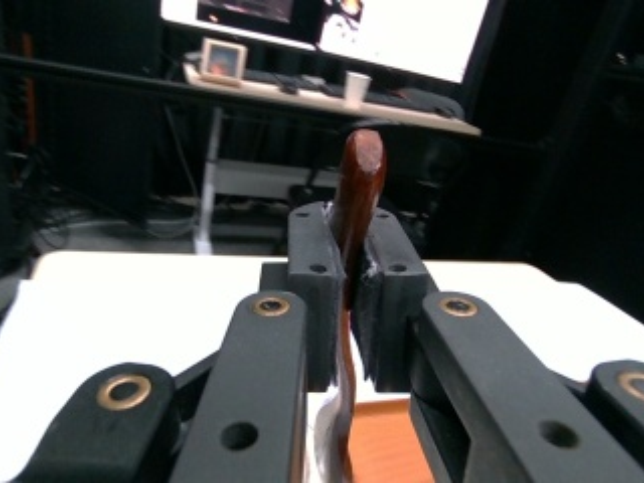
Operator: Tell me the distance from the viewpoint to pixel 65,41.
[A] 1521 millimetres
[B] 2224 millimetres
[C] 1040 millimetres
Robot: A
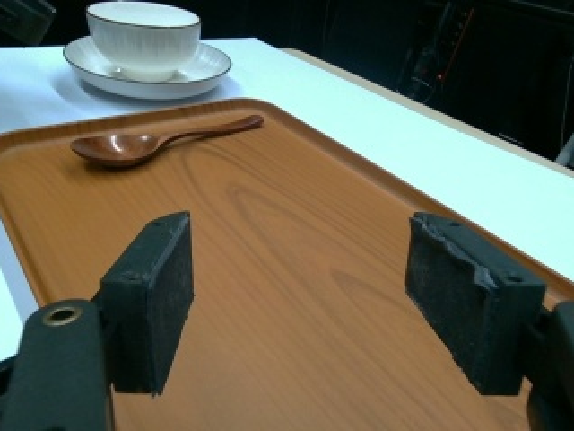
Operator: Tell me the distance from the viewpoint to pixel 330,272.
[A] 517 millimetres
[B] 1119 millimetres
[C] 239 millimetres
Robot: C
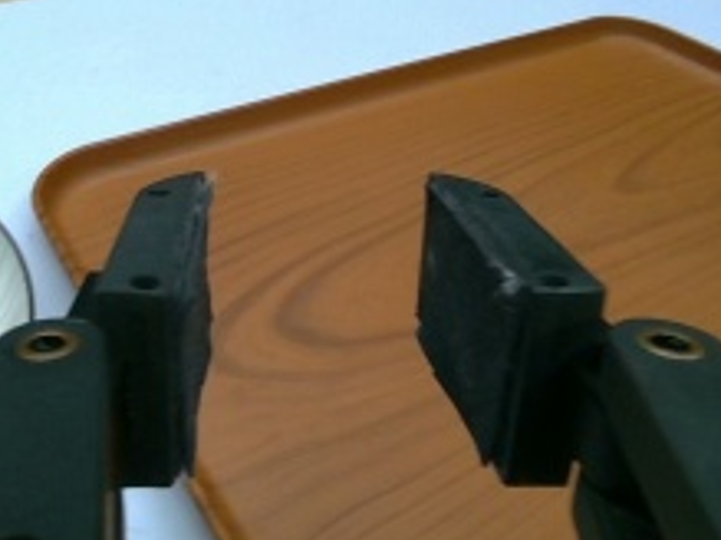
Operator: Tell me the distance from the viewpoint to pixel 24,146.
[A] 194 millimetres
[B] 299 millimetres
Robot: B
